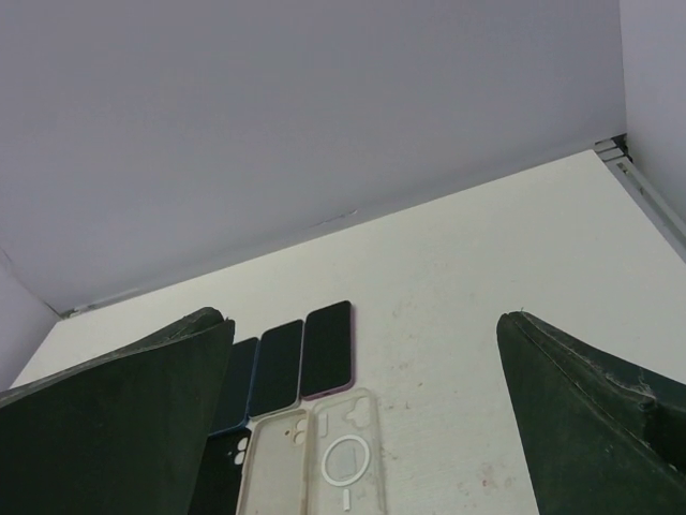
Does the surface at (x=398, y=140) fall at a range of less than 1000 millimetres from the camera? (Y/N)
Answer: Y
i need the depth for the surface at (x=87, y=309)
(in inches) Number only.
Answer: 40.8
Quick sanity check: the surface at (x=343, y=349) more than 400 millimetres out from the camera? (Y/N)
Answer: Y
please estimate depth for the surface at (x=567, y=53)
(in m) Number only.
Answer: 0.654
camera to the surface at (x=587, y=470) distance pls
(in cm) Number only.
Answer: 8.4
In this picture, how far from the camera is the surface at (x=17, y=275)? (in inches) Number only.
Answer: 39.8
